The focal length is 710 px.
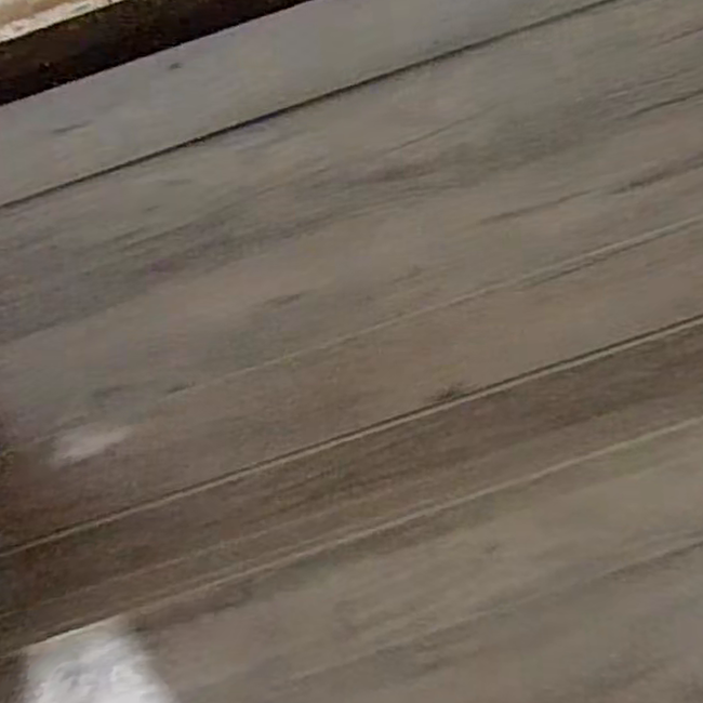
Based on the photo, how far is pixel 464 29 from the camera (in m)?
0.455

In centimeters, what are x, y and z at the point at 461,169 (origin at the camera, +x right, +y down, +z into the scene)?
(7.2, -12.2, 46.0)

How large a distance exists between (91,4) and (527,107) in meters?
0.282

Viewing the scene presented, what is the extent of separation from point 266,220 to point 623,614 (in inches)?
12.05

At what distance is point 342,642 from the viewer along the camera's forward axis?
38.9 cm

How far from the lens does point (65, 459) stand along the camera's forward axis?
46.3 cm

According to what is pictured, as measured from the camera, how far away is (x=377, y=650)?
0.388 meters

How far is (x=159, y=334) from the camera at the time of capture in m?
0.465

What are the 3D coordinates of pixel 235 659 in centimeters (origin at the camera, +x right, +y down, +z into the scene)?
(-6.2, 16.0, 38.9)

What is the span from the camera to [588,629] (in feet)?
1.258

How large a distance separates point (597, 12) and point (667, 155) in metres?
0.103

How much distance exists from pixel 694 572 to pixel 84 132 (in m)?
0.443

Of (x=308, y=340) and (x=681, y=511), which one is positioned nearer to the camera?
(x=681, y=511)

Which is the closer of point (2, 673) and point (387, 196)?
point (2, 673)

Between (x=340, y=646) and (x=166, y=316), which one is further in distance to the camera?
(x=166, y=316)

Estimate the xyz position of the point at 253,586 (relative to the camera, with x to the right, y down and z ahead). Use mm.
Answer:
(-52, 122, 387)

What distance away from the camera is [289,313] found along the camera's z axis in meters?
0.468

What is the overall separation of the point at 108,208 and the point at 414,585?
0.298m

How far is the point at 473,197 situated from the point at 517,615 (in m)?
0.250

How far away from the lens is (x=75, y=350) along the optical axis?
1.509 ft

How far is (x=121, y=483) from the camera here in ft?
1.536
